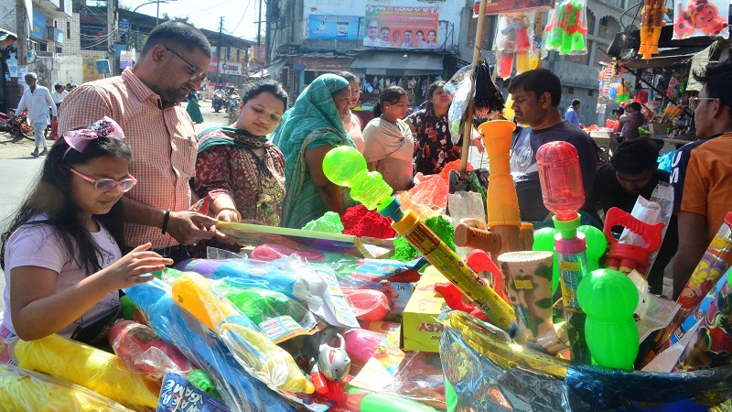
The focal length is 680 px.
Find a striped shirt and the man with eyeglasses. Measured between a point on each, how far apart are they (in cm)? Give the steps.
Striped shirt: pixel (146, 143), depth ≈ 207.9 cm
Man with eyeglasses: pixel (154, 135), depth ≈ 211.0 cm
Gap in the image plane ≈ 3.1 cm
Depth gap = 211.0 - 207.9 = 3.1 cm
Straight-line distance = √(gap in the image plane² + depth gap²) = √(3.1² + 3.1²) = 4.4 cm
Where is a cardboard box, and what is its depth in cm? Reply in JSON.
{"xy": [424, 315], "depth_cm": 144.4}
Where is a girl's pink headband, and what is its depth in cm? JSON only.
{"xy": [91, 135], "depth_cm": 167.9}
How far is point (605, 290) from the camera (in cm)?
95.7
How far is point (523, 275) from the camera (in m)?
1.095
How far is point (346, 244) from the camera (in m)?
2.007
